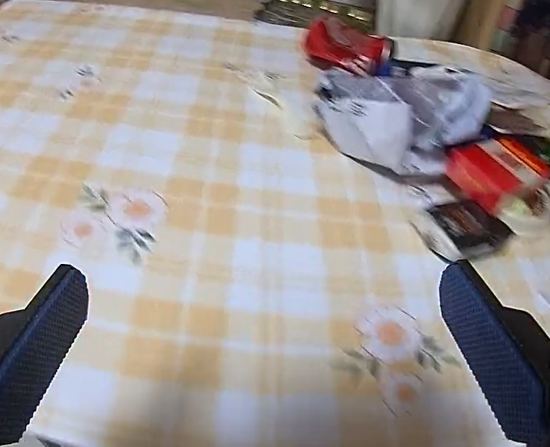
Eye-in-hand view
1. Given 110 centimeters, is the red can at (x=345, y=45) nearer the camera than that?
yes
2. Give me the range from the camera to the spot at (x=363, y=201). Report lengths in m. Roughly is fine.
about 0.32 meters
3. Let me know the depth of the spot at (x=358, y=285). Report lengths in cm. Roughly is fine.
about 26 centimeters
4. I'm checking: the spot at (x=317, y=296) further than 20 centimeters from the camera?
yes
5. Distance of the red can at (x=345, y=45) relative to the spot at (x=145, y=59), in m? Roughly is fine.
about 0.23 meters
